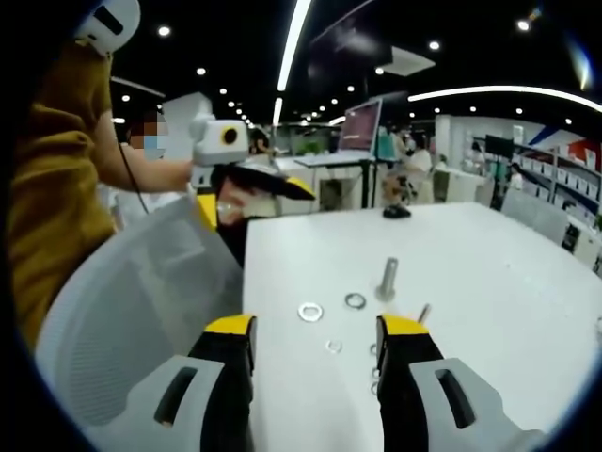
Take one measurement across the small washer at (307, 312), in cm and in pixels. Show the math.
Actual size ~ 3.4 cm
Opposite edges: (298, 312), (323, 312)
Size in pixels = 323 - 298 = 25 px
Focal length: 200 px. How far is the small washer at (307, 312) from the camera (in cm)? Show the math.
Distance from the camera = focal length * actual size / size in pixels = 200 * 3.4 / 25 = 27.2 cm
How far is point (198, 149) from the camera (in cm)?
22.6
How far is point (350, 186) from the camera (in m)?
2.13
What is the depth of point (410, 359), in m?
0.06
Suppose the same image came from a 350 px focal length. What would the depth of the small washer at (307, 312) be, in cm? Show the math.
Distance from the camera = focal length * actual size / size in pixels = 350 * 3.4 / 25 = 47.6 cm
